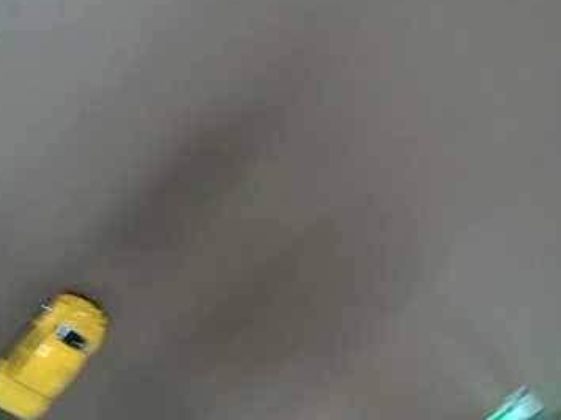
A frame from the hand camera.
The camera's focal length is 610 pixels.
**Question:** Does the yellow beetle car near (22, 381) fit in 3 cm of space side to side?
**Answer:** No

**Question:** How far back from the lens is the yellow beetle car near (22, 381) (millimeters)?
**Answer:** ~379 mm

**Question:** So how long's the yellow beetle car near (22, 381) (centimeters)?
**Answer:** ~9 cm

